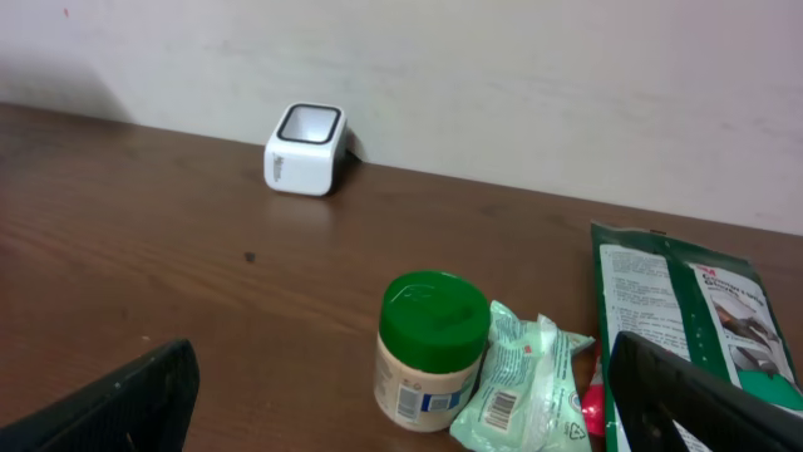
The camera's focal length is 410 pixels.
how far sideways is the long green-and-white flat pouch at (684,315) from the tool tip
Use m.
Right by 0.207 m.

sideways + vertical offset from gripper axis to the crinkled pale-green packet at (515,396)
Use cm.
Right by 7.4 cm, down by 13.5 cm.

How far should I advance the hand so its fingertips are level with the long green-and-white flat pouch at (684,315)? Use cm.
About 16.8 cm.

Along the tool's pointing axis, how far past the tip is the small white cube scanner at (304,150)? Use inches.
About 16.6 in.

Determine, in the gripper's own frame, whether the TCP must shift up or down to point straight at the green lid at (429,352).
Down.

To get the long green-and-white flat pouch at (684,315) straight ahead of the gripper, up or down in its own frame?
Down.

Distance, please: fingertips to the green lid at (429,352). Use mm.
About 129 mm.

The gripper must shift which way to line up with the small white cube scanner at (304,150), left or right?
Left.

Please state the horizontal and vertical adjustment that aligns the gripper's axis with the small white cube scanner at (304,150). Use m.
Left by 0.119 m, down by 0.054 m.

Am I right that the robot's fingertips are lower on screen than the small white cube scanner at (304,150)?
Yes.

